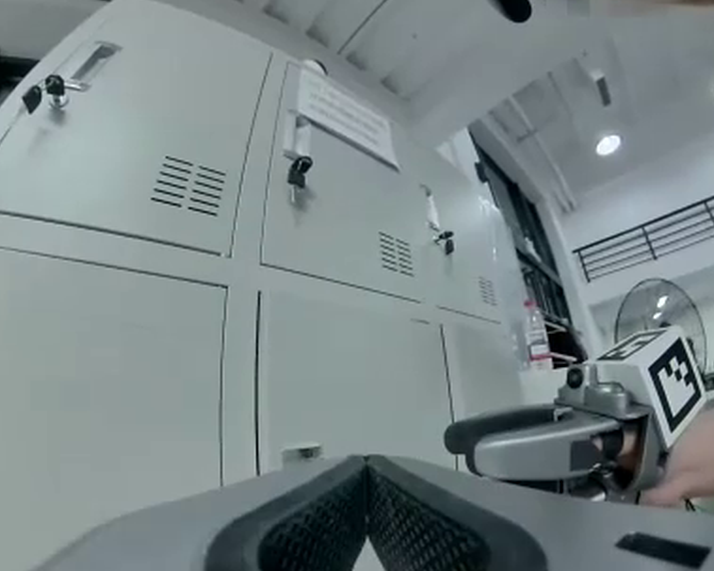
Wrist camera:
depth of the spot at pixel (383,368) Answer: 328 millimeters
Is the spot at pixel (517,123) in front of the spot at pixel (168,394), as seen from the camera? (yes/no) Answer: No
Which has more distance from the camera: the spot at pixel (349,245) or the spot at pixel (584,217)? Answer: The spot at pixel (584,217)
